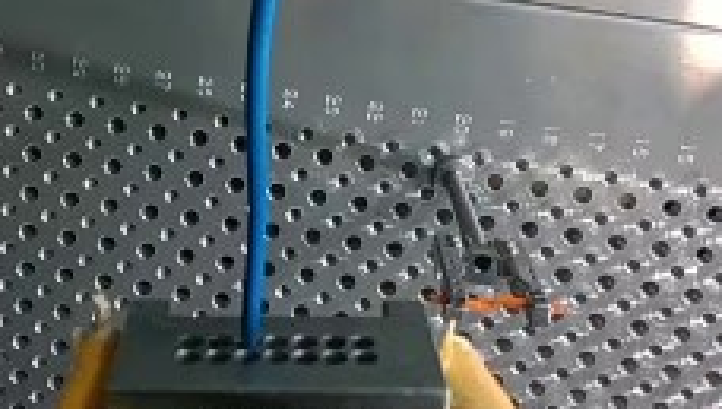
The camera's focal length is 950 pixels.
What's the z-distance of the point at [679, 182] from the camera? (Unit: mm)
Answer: Close to 452 mm.
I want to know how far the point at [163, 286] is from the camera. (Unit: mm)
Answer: I'd estimate 466 mm.
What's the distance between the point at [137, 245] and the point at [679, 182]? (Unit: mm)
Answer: Around 255 mm, point to point.
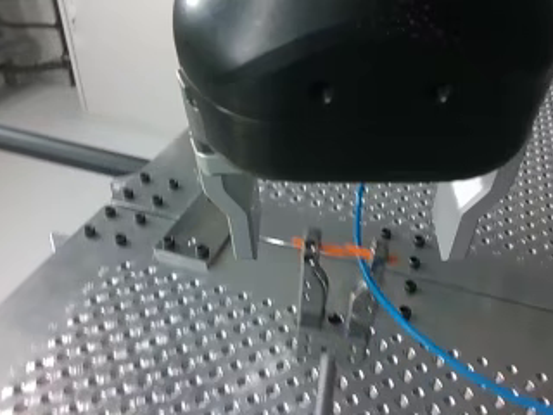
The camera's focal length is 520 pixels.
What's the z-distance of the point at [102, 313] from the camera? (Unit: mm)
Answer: Close to 389 mm.
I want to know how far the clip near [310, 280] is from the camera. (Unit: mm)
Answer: I'd estimate 211 mm.
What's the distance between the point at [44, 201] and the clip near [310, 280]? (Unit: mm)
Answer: Around 1660 mm, point to point.
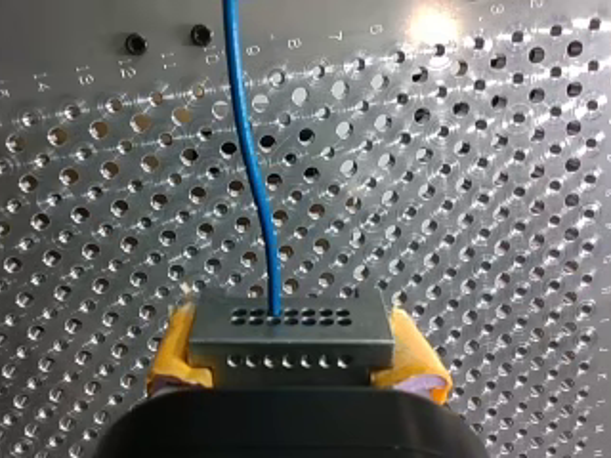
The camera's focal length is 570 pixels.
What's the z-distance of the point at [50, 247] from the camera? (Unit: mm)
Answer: Close to 293 mm.
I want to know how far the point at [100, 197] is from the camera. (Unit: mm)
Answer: I'd estimate 288 mm.
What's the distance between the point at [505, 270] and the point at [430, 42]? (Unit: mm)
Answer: Around 134 mm, point to point.
